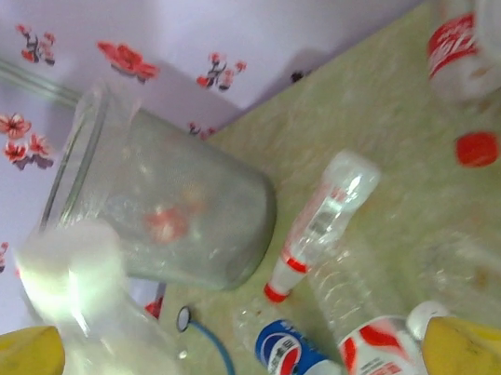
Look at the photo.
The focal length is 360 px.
Describe the move, relative to the hand, that would put the fingertips at the red label at pixel (453, 43). Round it. -> Right by 19 cm; up by 6 cm; forward by 27 cm.
How far up or down in the gripper frame must the TCP shift to be aligned with the Coca-Cola bottle? Round it. -> Up by 3 cm.
How big is the sideways gap from the hand to the Coca-Cola bottle, and which way? Round it. -> Right by 21 cm.
I need to know whether the red cap at pixel (478, 148) is less than 50 cm from the hand's fingertips. Yes or no? -> Yes.
What's the remaining forward stroke to the Coca-Cola bottle? Round it. -> Approx. 27 cm.
